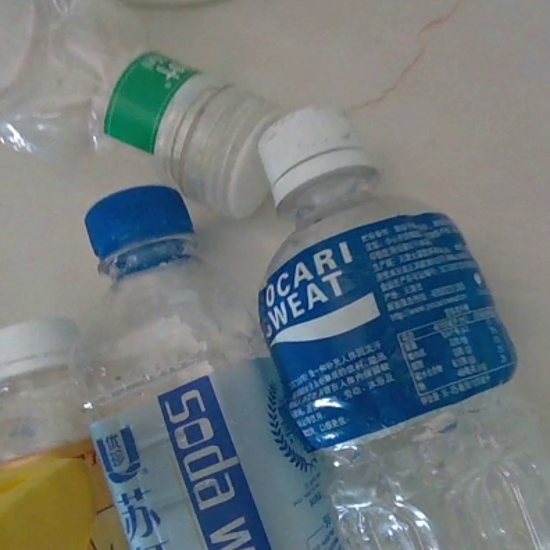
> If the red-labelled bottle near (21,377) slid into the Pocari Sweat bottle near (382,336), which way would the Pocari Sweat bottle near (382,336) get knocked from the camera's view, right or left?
right
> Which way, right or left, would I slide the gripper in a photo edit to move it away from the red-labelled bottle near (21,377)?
right
